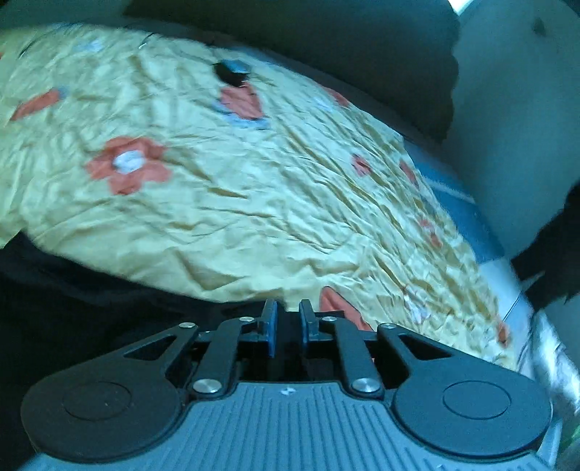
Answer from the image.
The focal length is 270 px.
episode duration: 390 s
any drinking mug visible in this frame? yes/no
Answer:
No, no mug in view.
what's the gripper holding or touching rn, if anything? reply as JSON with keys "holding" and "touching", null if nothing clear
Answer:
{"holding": null, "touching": null}
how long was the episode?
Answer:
The episode lasted 390 s.
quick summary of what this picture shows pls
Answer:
A black two-fingered gripper in the foreground over pale yellow fabric with red and blue flowers, with dark cloth at the left and a blurry background at the right.
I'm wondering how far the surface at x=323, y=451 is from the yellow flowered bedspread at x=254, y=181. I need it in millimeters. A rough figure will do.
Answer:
317
